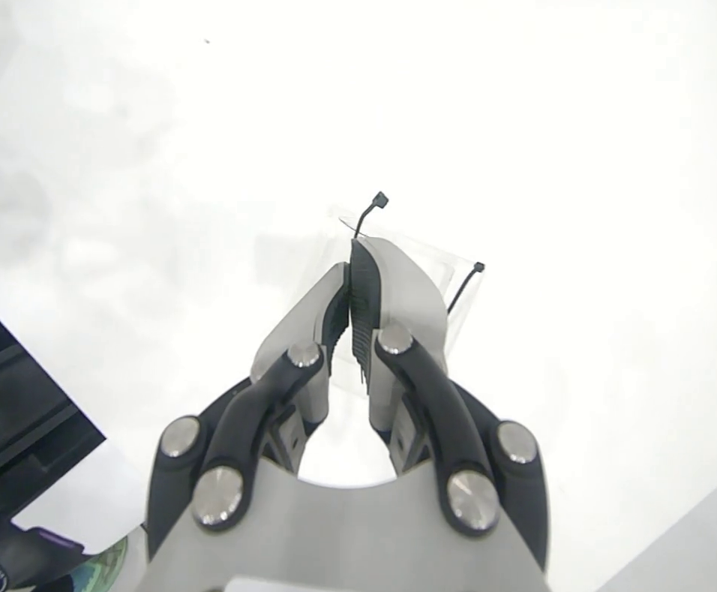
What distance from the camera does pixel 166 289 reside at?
221 millimetres

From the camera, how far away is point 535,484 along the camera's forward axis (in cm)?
7.0

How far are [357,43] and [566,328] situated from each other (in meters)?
0.234

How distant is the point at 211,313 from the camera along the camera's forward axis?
8.82 inches

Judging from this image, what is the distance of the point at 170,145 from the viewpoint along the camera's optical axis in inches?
8.21

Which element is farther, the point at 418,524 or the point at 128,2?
the point at 128,2

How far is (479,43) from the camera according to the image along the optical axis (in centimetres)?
20.4

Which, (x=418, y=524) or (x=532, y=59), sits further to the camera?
(x=532, y=59)

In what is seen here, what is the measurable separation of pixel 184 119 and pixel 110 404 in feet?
0.650

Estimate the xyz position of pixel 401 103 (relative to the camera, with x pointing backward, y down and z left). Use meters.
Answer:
(-0.208, -0.128, -0.028)

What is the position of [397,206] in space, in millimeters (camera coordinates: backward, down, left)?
(-217, -60, -25)

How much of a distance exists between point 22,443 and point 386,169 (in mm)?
717

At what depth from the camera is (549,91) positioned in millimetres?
209

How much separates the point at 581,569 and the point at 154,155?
0.397m

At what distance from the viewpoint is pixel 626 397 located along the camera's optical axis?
23.6 cm

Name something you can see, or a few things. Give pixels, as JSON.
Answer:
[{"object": "zip tie", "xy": [378, 198]}, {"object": "clear plastic sheet", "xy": [440, 257]}]

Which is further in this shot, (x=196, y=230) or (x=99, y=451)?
(x=99, y=451)

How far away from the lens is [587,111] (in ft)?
0.692
